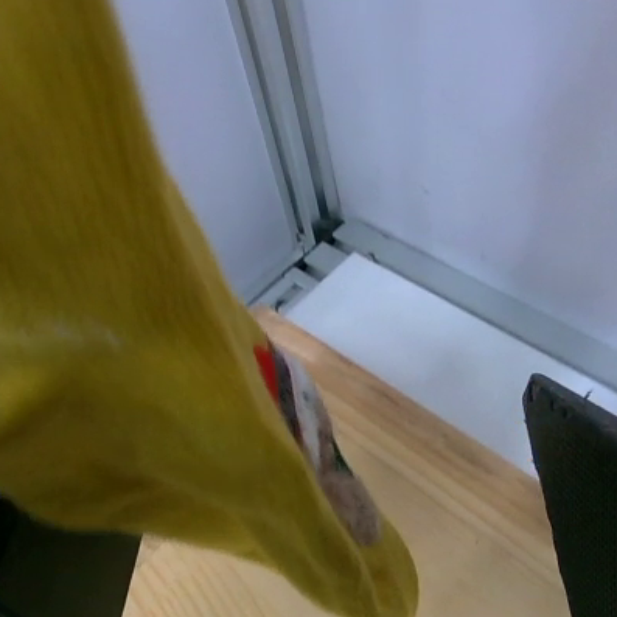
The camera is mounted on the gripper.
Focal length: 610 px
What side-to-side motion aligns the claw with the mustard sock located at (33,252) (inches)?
left 1.2 in
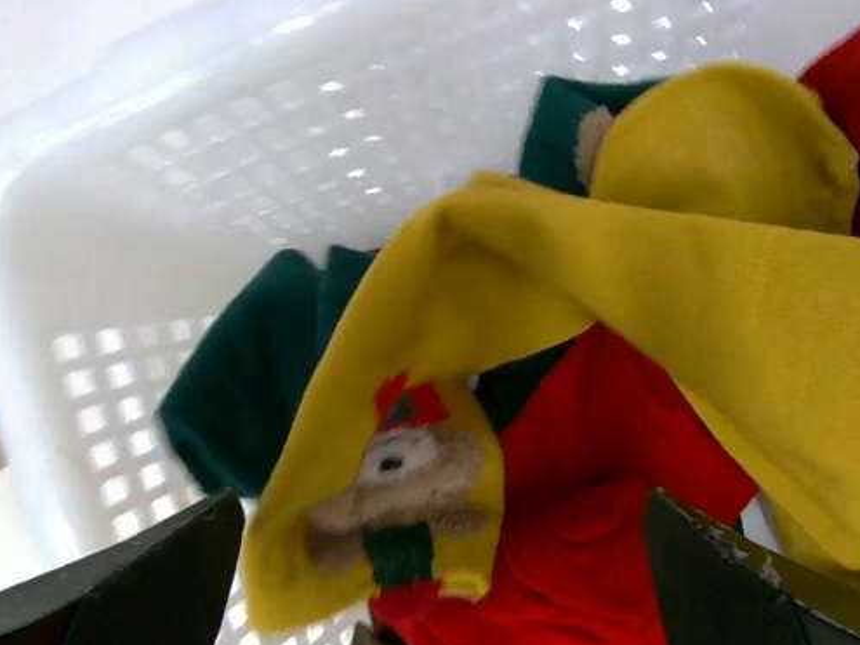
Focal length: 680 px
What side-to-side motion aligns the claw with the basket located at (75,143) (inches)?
left 3.5 in
